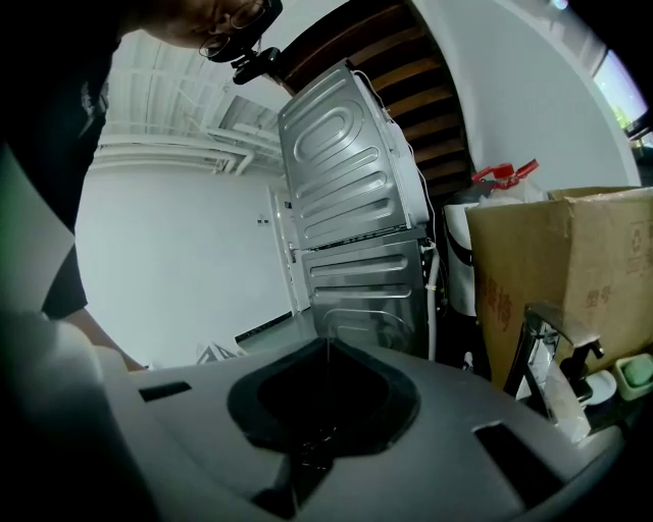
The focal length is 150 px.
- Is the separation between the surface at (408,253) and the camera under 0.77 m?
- Yes
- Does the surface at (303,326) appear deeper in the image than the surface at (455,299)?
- Yes
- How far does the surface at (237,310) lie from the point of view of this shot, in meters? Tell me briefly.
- Close to 1.71 m.
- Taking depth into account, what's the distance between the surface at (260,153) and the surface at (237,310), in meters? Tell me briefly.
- Best guess: 2.06 m.
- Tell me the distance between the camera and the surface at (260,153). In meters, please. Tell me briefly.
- 1.70 m from the camera.
